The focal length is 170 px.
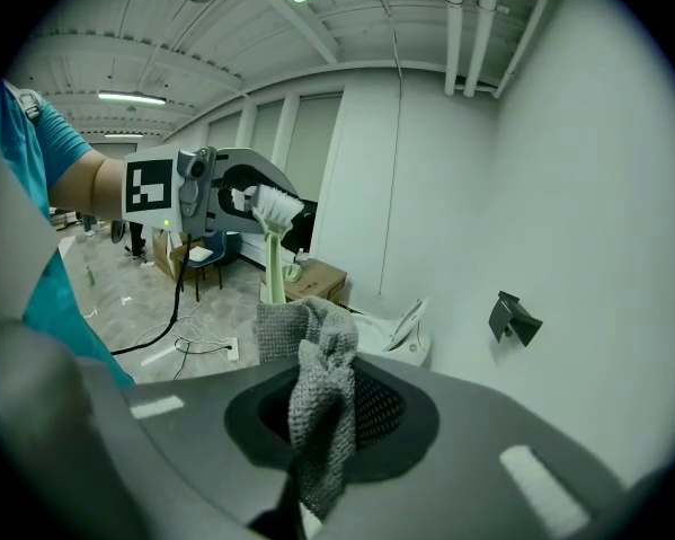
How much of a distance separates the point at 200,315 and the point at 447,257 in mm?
2437

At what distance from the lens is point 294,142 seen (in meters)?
1.908

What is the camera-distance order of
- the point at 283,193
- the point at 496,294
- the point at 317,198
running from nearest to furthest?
the point at 283,193 → the point at 496,294 → the point at 317,198

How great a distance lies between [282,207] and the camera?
17.8cm

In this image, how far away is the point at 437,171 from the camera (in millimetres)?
1221

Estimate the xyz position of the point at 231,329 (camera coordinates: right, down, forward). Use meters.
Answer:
(-0.976, 0.552, 1.377)

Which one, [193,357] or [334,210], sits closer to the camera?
[193,357]

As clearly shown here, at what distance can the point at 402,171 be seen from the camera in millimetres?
1356

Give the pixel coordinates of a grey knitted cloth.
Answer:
[322,401]

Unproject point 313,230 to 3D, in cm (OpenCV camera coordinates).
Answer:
(-27.6, -45.8, 192.6)

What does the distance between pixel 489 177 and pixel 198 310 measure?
295.7 centimetres

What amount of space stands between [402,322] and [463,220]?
1.027m

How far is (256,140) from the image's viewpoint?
213.6 centimetres

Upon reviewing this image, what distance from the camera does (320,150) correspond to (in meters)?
1.787

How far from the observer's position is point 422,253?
1.479 metres

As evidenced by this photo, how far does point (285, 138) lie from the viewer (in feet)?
6.098

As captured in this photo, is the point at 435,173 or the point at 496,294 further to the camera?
the point at 435,173

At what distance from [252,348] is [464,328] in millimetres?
1547
